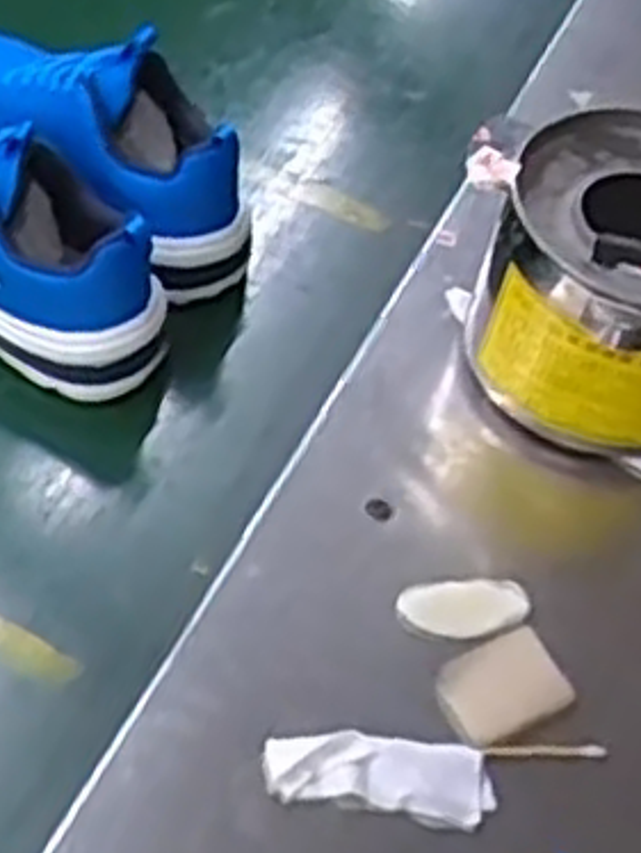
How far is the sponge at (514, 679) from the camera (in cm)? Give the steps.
Endpoints: (447, 720), (552, 657)
Real size ≈ 5.5 cm
Size in the image = √((552 − 447)² + (720 − 657)²) = 122 px
Focal length ≈ 1380 px
Depth = focal length × real size / size in the image = 1380 × 5.5 / 122 = 62.2 cm
